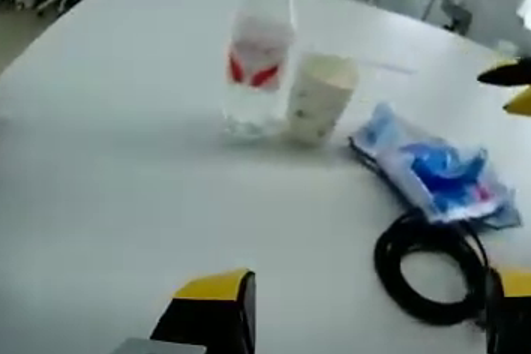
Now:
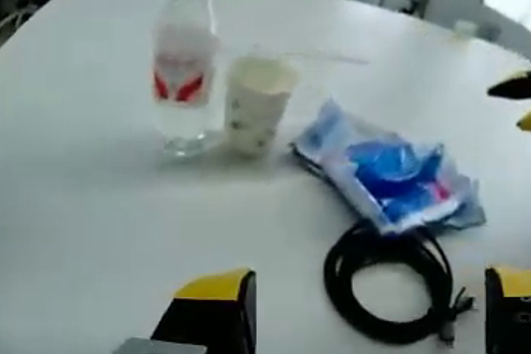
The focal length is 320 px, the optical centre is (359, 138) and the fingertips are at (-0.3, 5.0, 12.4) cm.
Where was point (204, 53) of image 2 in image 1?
[283, 43]
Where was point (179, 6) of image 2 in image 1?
out of view
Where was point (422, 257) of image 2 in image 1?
[462, 249]
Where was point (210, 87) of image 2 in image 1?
[282, 77]
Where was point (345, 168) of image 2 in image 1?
[401, 161]
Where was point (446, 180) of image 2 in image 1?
[486, 184]
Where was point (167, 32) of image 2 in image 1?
[247, 22]
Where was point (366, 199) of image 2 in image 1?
[419, 189]
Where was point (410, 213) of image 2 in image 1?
[455, 208]
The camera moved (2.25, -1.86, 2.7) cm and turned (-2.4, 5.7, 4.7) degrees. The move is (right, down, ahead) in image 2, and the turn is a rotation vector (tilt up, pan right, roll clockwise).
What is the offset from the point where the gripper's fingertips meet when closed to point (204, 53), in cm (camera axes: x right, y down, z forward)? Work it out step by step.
Match in image 1: (283, 43)
Lens distortion: too large to triangulate
Depth by eye ≈ 22.4 cm
Right of the camera ≈ -12.2 cm
Down from the camera ≈ -6.7 cm
Offset = (right, down, depth) - fingertips = (-12.2, -6.7, 22.4) - (-0.3, 5.0, 12.4) = (-11.9, -11.7, 10.0) cm
Between the fingers? no
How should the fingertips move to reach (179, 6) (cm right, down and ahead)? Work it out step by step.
Match in image 1: out of view, so can't triangulate
Depth by eye ≈ 19.9 cm
Right of the camera ≈ -13.7 cm
Down from the camera ≈ -10.0 cm
Offset = (right, down, depth) - fingertips = (-13.7, -10.0, 19.9) - (-0.3, 5.0, 12.4) = (-13.4, -15.0, 7.5) cm
Between the fingers? no
